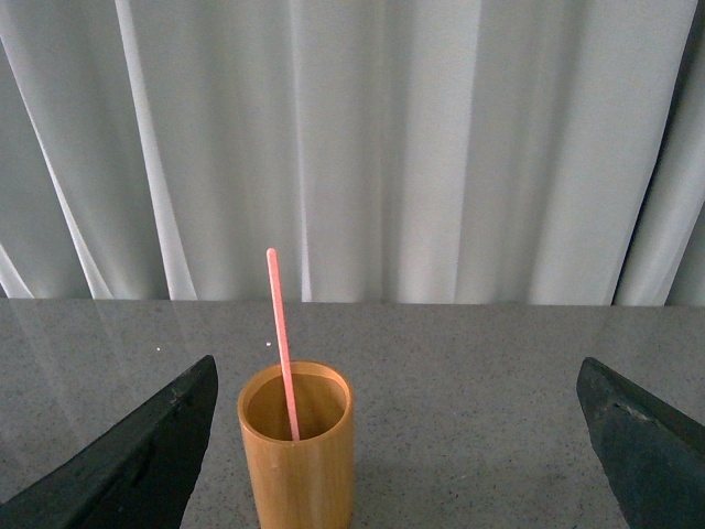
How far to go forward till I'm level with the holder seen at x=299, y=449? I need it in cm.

10.8 cm

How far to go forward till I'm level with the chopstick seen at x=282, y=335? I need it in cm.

18.3 cm

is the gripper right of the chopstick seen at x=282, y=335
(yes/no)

yes

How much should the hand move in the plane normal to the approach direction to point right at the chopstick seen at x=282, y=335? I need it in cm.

6.1 cm to the left / 13.7 cm down

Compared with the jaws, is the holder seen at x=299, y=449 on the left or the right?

left

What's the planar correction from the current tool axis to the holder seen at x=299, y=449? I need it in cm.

4.3 cm to the left / 16.8 cm down

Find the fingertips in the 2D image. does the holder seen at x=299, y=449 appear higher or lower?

lower

